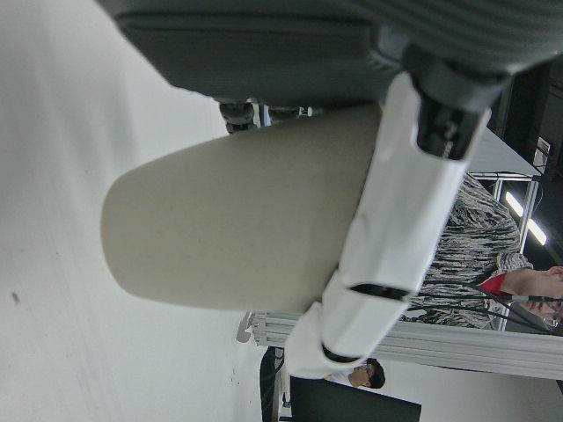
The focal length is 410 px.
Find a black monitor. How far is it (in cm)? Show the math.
Location: (319, 400)
Endpoints: (291, 399), (399, 399)
Size in the image = 399 − 291 = 108 px
Actual size ≈ 27.5 cm
Distance = focal length × actual size / size in the image = 410 × 27.5 / 108 = 104.4 cm
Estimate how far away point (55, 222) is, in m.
0.252
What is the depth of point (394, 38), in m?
0.077
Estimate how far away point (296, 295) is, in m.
0.115
